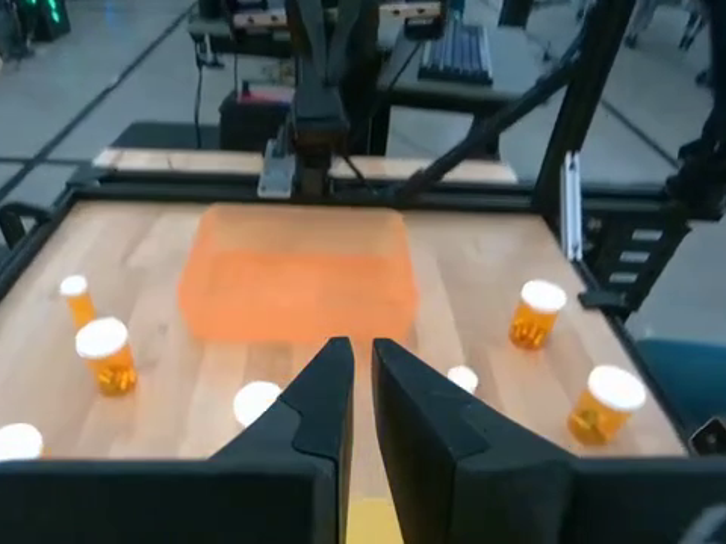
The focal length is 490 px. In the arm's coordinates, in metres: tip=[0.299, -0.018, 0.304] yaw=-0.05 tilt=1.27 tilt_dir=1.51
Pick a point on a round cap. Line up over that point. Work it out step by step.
Round cap: pixel (105, 334)
Where the gripper would land: below the image
Error right in the image ≈ -0.199 m
Error up in the image ≈ 0.250 m
Image right, in the arm's axes = (cos(yaw), sin(yaw)) = (cos(-0.05), sin(-0.05)) = (0.999, -0.050)
Image up, in the arm's axes = (-sin(yaw), cos(yaw)) = (0.050, 0.999)
Move = error right * image right + error up * image up = -0.199 * (0.999, -0.050) + 0.250 * (0.050, 0.999) = (-0.186, 0.260) m
New position = tip + move = (0.299, -0.018) + (-0.186, 0.260) = (0.113, 0.242) m
Length of the move = sqrt((-0.186)^2 + 0.260^2) = 0.320 m
Lined up already (within 0.02 m)? 0.320 >= 0.02, so no
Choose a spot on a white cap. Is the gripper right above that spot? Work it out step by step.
White cap: pixel (614, 386)
Where the gripper would land: below the image
Error right in the image ≈ 0.255 m
Error up in the image ≈ 0.204 m
Image right, in the arm's axes = (cos(yaw), sin(yaw)) = (cos(-0.05), sin(-0.05)) = (0.999, -0.050)
Image up, in the arm's axes = (-sin(yaw), cos(yaw)) = (0.050, 0.999)
Move = error right * image right + error up * image up = 0.255 * (0.999, -0.050) + 0.204 * (0.050, 0.999) = (0.265, 0.191) m
New position = tip + move = (0.299, -0.018) + (0.265, 0.191) = (0.564, 0.173) m
Length of the move = sqrt(0.265^2 + 0.191^2) = 0.327 m
Lined up (within 0.02 m)? 0.327 >= 0.02, so no
